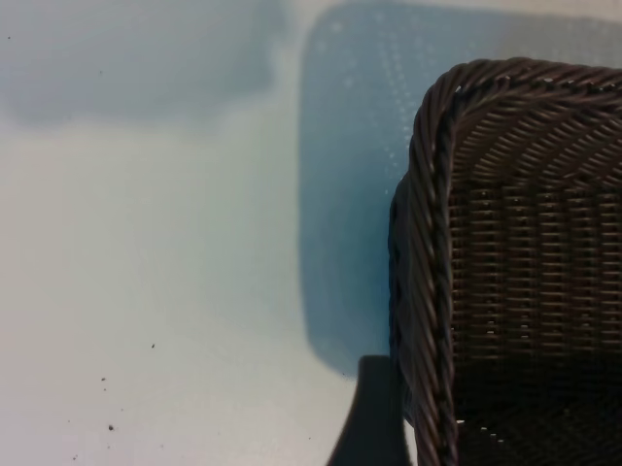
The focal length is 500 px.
point (72, 107) depth estimate: 294 mm
true distance point (72, 107) to point (224, 159): 92 mm
range to point (224, 159): 308 mm
measured distance point (232, 399) to point (427, 44): 256 mm
point (261, 87) to point (530, 139) dist: 162 mm
camera depth of point (427, 44): 327 mm
lens-to-point (530, 139) distance: 291 mm
